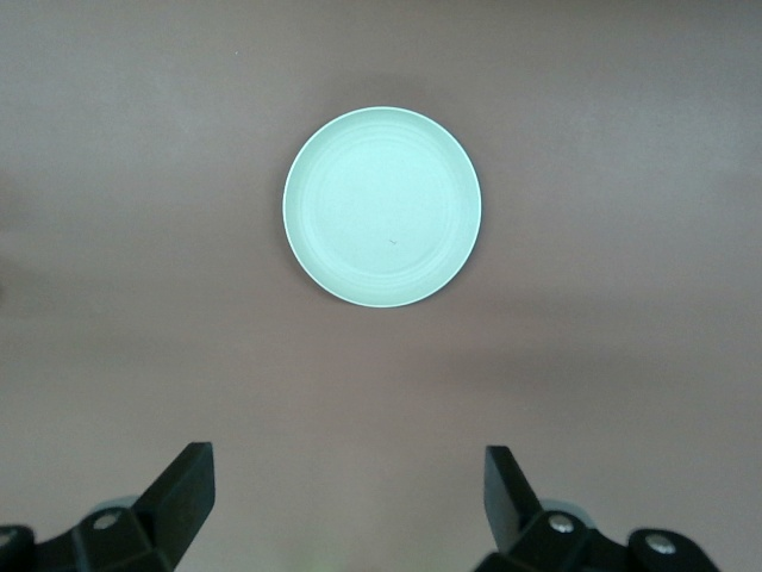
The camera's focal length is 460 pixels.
The horizontal offset in the image from the tool tip to the plate seen at <382, 197> is 1.3 cm right.
Measured from the camera, the plate seen at <382, 197> is 54.0 cm away.
